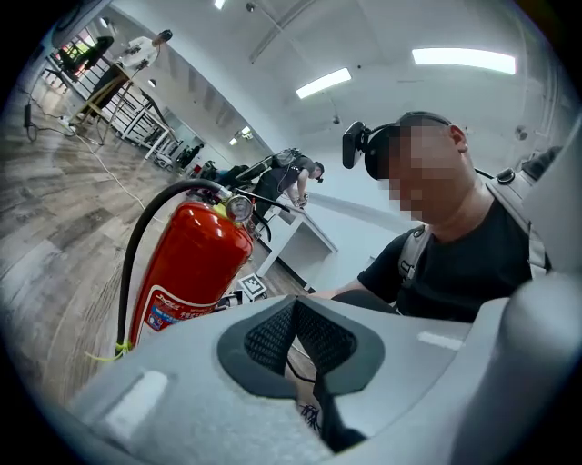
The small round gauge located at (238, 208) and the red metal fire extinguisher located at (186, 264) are 9.6 centimeters apart.
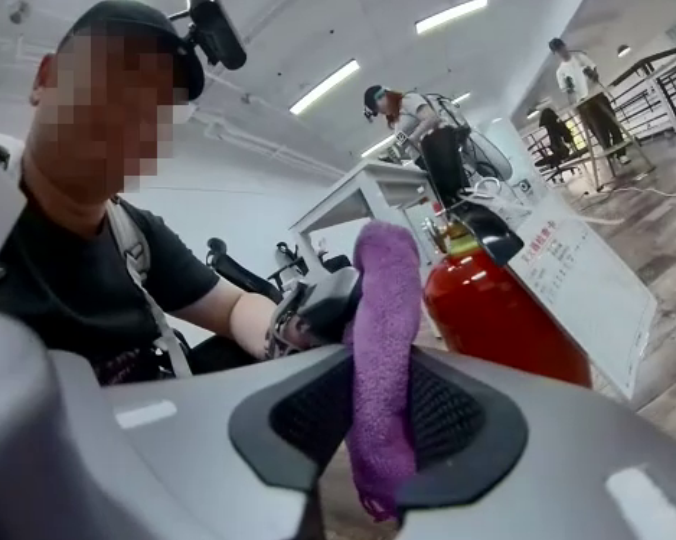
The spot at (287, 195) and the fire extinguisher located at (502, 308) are 433.4 centimeters apart.
